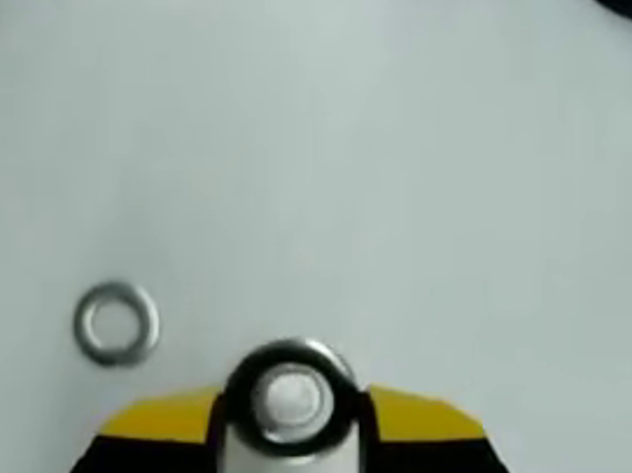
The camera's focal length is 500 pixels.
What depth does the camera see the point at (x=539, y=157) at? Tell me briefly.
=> Roughly 26.1 centimeters from the viewpoint.
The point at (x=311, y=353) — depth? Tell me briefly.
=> Depth: 13.3 centimeters.
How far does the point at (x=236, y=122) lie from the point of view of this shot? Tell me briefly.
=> About 22.7 centimeters.
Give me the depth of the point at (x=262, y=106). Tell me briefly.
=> Close to 23.2 centimeters.
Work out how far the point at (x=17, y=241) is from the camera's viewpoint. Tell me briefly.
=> Roughly 18.7 centimeters.
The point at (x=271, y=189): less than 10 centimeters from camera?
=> No.
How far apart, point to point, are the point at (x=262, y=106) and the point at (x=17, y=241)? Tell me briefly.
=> It's about 13.2 centimeters.
